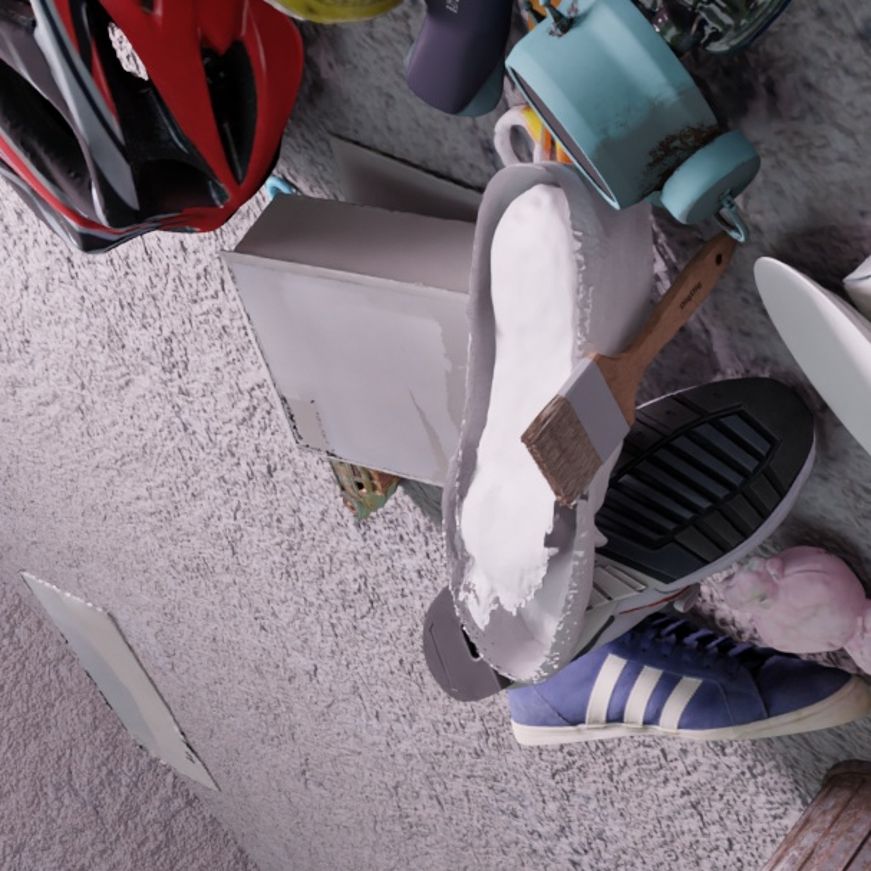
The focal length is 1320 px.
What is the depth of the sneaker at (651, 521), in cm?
69.5
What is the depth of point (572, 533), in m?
0.570
